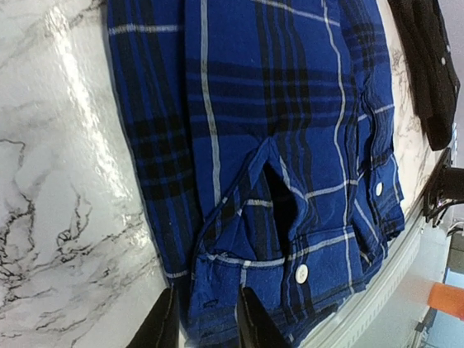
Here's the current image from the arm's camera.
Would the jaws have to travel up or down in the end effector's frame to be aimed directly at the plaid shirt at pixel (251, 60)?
The gripper should go up.
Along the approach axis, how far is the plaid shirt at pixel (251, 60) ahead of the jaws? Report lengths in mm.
90 mm ahead.
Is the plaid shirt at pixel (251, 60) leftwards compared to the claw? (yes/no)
no
